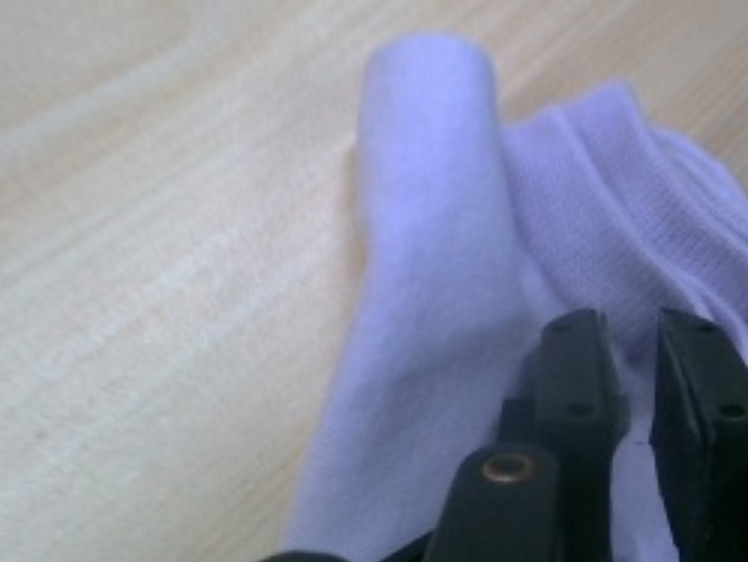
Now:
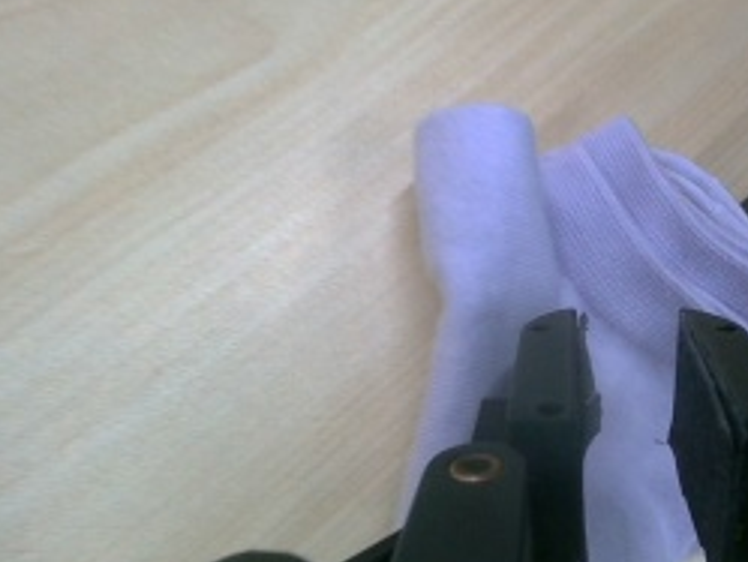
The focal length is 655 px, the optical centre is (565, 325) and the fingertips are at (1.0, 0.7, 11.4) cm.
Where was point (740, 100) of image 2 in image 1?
[739, 90]
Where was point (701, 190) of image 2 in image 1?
[704, 172]
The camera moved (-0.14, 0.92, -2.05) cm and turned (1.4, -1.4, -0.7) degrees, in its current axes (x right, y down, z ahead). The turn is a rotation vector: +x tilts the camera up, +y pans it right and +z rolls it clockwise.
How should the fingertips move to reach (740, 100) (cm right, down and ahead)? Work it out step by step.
In image 1: (739, 90)
Lens distortion: small
Without the rotation = (739, 90) rotated by (-1.4, 1.4, 0.7) degrees = (757, 109)
Shift in x = 757 − 740 = 17 px
Pixels from centre = 757 − 565 = 192 px
Depth = (focal length × move right − pixels from centre × move ahead) / shift = (655 × (-0.14) − 192 × (-2.05)) / 17 = (-91.7 − (-393.6)) / 17 = 301.9 / 17 = 17.8 cm
Right of the camera = (x − centre x) × depth / focal length = (740 − 565) × 17.8 / 655 = 4.8 cm
Down from the camera = (y − centre y) × depth / focal length = (100 − 325) × 17.8 / 655 = -6.1 cm
Offset = (right, down, depth) − fingertips = (4.8, -6.1, 17.8) − (1.0, 0.7, 11.4) = (3.8, -6.8, 6.4) cm
Would the fingertips close on that exact spot? no
